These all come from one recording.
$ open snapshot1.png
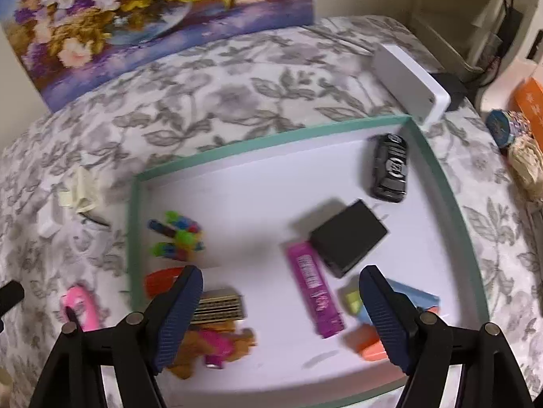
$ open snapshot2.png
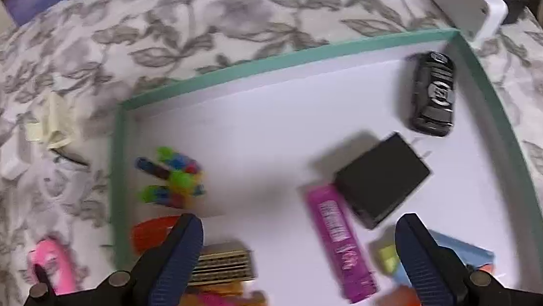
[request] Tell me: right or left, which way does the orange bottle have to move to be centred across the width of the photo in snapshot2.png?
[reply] right
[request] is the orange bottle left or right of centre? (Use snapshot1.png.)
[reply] left
